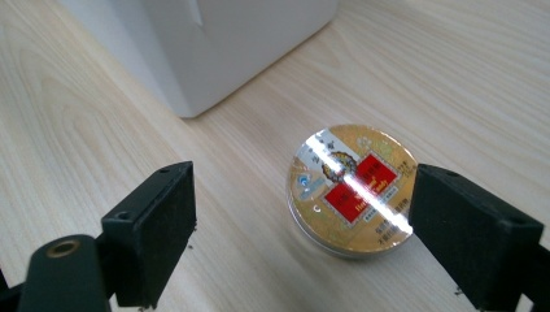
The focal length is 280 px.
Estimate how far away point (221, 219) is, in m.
0.159
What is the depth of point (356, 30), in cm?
23.0
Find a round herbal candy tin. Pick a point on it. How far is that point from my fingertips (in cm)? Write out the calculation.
Where the fingertips would meet: at (296, 172), depth ≈ 11.2 cm
Round herbal candy tin: at (350, 183), depth ≈ 14.3 cm
Forward = object depth - fingertip depth = 14.3 - 11.2 = 3.1 cm
Right of the fingertips ≈ 3.0 cm
Down from the fingertips ≈ 0.8 cm
Total distance = sqrt(forward^2 + right^2 + down^2) = sqrt(3.1^2 + 3.0^2 + 0.8^2) = 4.4 cm
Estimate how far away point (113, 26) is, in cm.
13.8
